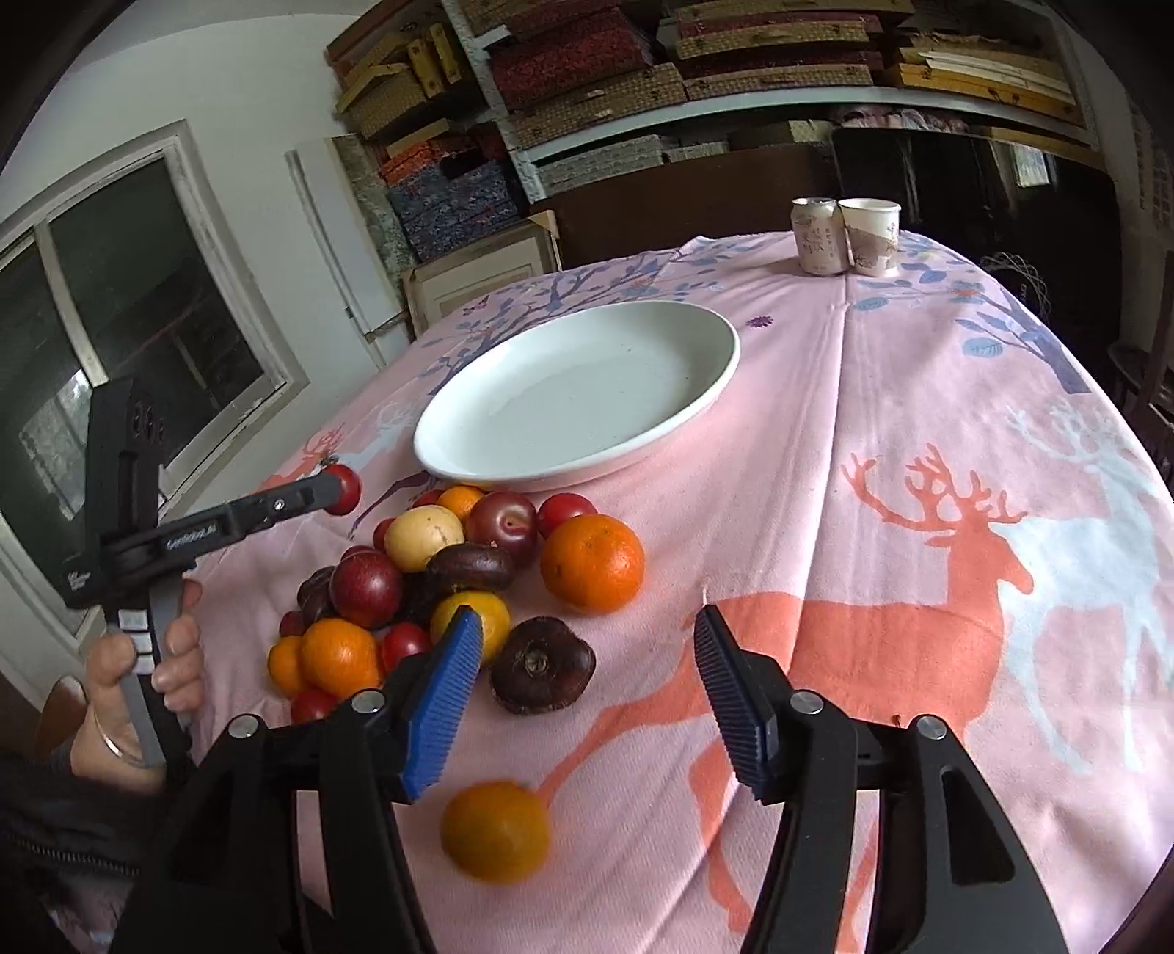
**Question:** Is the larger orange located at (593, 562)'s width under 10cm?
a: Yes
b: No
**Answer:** a

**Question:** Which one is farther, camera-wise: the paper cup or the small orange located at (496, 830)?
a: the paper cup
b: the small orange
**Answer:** a

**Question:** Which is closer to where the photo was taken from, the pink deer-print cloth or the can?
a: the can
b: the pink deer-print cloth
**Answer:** b

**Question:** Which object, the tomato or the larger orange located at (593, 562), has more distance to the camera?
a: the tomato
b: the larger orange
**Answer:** a

